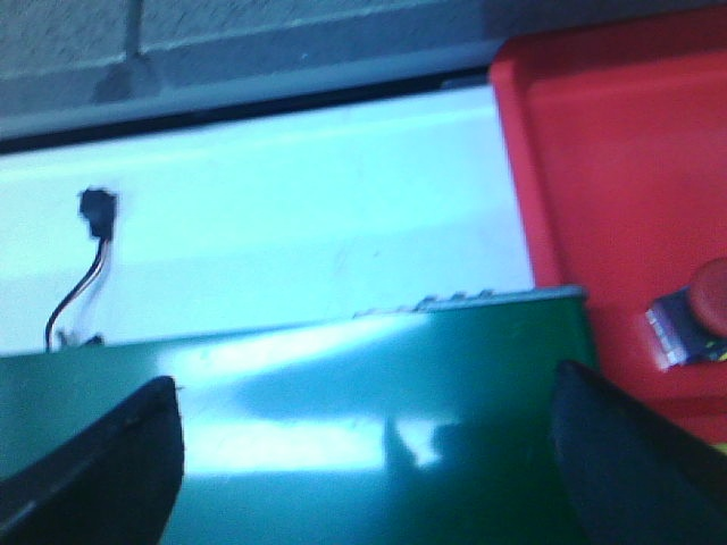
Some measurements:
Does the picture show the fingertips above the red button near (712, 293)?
No.
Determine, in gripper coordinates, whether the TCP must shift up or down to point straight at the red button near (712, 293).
It's down.
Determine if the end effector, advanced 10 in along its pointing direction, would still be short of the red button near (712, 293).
No
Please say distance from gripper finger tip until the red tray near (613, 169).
About 28.7 cm straight-line.
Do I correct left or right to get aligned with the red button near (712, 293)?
Confirmed: right.
